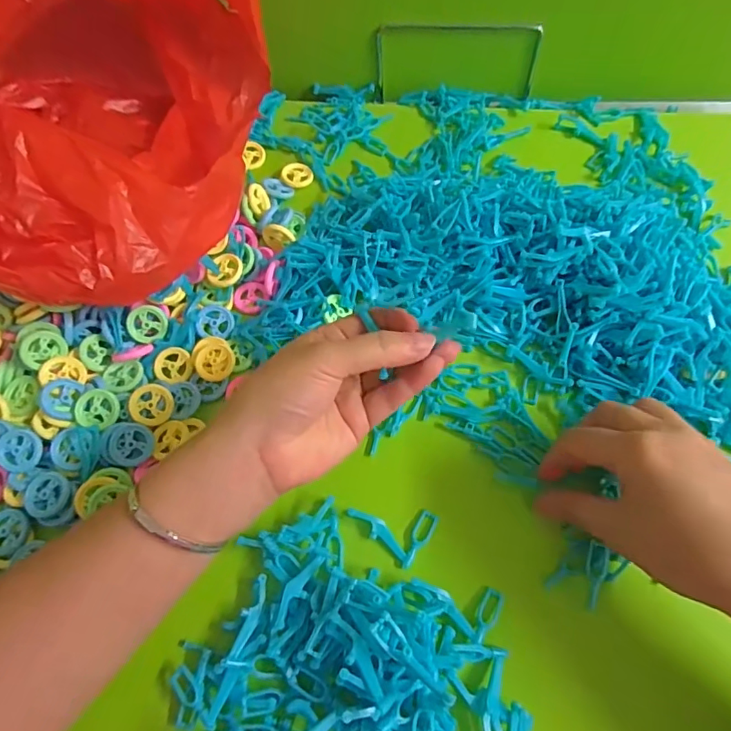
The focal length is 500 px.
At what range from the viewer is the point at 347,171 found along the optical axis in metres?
0.470

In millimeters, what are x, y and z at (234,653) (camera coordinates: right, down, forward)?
(-74, 162, 279)

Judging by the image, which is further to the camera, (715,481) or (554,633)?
(554,633)

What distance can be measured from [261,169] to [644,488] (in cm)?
41.5

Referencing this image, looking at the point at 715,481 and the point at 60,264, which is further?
the point at 60,264

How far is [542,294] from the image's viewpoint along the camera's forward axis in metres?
0.380

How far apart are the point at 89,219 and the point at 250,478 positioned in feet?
0.632

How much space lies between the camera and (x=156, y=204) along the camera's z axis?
0.324 m

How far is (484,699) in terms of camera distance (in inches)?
10.56

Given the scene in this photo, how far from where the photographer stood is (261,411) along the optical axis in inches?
9.78

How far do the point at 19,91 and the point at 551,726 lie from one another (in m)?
0.616

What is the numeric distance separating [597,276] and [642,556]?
8.06 inches

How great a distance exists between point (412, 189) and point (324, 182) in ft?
0.288

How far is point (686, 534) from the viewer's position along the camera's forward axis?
0.764ft

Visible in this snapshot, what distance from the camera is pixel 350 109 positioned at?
19.15 inches

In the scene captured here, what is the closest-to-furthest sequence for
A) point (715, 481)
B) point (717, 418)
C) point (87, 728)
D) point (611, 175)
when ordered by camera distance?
point (715, 481), point (87, 728), point (717, 418), point (611, 175)

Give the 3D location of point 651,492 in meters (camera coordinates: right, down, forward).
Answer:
(0.142, 0.063, 0.246)

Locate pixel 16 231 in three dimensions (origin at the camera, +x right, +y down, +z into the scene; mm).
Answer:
(-212, -81, 301)

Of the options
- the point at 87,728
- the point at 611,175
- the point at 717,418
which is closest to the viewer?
the point at 87,728

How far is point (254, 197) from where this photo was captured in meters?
0.427

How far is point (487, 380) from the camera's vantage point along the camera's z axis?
36.7 centimetres

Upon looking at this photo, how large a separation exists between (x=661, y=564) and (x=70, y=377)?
392mm

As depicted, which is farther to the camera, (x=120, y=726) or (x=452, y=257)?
(x=452, y=257)
